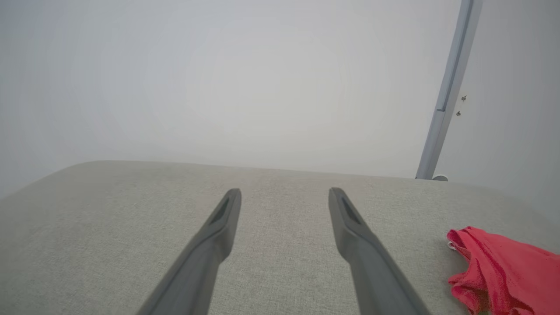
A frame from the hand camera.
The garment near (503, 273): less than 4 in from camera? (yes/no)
no

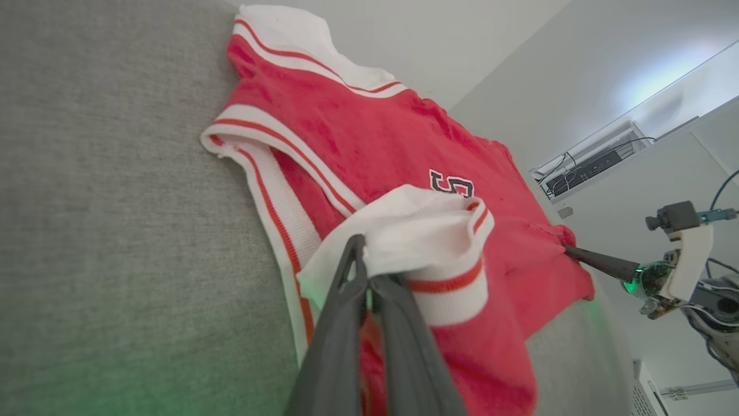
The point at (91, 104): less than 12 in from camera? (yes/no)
yes

